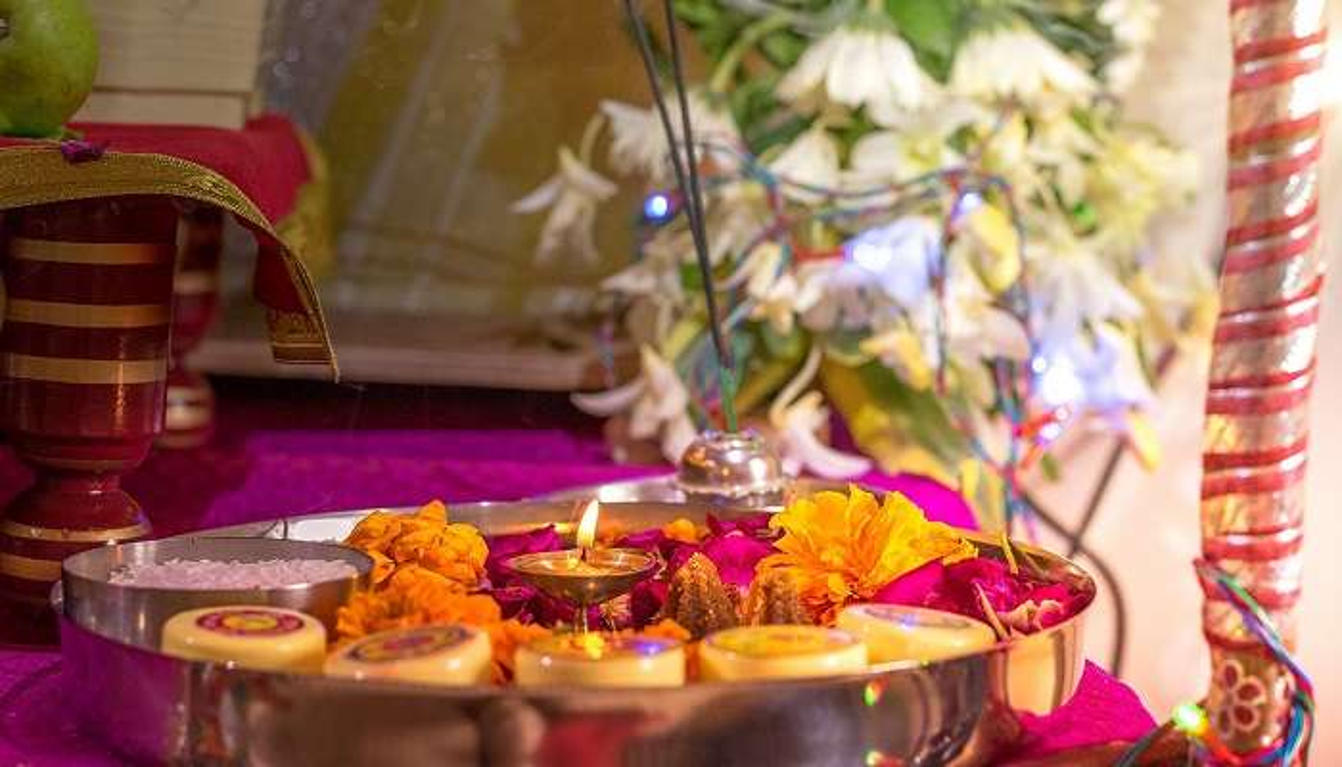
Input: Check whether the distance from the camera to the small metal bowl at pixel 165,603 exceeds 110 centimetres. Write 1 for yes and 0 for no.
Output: 0
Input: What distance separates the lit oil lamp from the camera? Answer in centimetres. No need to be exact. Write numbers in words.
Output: Seventy-four centimetres
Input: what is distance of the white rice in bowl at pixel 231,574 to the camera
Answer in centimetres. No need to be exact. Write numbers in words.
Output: Seventy-one centimetres
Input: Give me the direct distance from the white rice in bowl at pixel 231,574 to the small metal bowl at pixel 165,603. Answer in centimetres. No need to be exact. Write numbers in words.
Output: Three centimetres
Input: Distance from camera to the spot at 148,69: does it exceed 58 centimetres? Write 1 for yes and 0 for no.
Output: 1
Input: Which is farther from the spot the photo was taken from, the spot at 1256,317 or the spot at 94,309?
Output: The spot at 94,309
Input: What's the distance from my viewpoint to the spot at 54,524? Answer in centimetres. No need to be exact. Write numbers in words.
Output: Eighty-three centimetres
